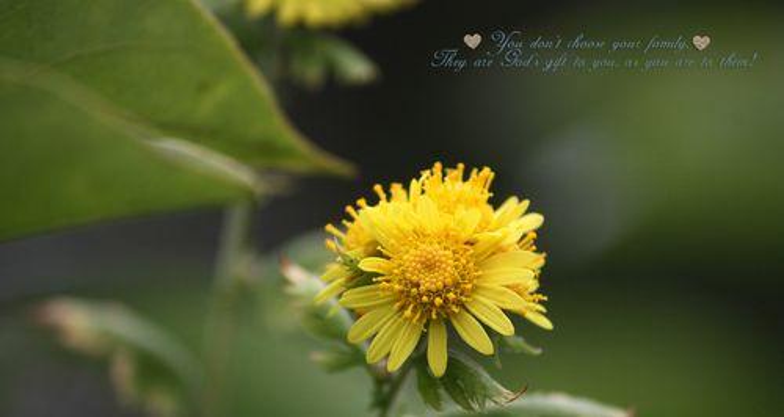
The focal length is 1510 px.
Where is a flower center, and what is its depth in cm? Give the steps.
Position in the image: (431, 278)
Endpoints: (397, 303), (471, 250)
Apparent size = √((471 - 397)² + (303 - 250)²) = 91 px
True size ≈ 1.2 cm
Distance from the camera = focal length × true size / apparent size = 1510 × 1.2 / 91 = 19.9 cm
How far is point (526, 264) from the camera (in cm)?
19.2
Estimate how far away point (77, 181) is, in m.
0.239
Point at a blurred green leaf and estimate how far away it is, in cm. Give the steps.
Position in the image: (312, 311)
Endpoints: (283, 262), (344, 342)
Apparent size = √((344 - 283)² + (342 - 262)²) = 101 px
True size ≈ 1.5 cm
Distance from the camera = focal length × true size / apparent size = 1510 × 1.5 / 101 = 22.4 cm
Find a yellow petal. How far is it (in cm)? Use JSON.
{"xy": [513, 261], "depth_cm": 19.3}
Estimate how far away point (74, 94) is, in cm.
21.8
